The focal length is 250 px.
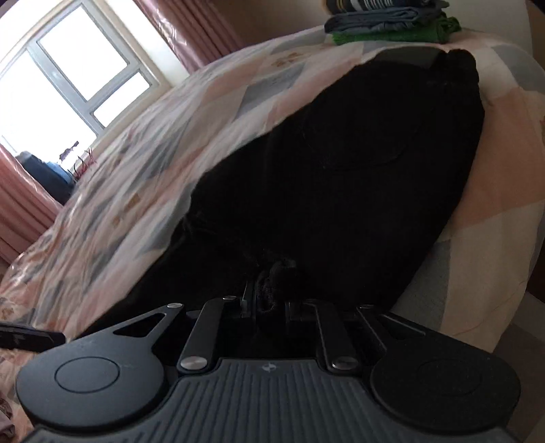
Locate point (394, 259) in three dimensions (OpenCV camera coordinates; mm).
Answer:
(71, 15, 136)

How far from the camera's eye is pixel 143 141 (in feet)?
2.508

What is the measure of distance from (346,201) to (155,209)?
29.6cm

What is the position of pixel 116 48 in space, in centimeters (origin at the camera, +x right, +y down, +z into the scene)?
(-152.1, -182.4, 165.2)

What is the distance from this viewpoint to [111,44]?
1.604m

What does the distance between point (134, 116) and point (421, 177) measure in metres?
2.658

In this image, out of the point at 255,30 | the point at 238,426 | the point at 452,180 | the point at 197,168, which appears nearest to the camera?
the point at 238,426

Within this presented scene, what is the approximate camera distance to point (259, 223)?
201mm

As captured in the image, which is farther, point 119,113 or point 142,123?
point 119,113

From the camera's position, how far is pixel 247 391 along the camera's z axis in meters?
0.050

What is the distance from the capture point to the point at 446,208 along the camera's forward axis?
5.49 inches

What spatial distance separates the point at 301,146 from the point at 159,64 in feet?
8.167

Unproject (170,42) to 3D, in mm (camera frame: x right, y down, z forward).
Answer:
(-776, -1463, 1429)

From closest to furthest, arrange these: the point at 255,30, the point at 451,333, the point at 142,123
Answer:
the point at 451,333
the point at 142,123
the point at 255,30

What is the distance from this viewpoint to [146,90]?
2.056m

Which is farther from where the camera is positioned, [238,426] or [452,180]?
[452,180]

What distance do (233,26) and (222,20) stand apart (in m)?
0.121

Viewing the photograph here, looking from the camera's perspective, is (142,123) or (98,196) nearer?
(98,196)

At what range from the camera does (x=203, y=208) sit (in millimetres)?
237

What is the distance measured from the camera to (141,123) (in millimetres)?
1003

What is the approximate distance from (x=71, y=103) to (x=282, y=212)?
2.720 m

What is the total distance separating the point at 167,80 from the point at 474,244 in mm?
2766

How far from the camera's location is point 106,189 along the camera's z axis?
65.2cm
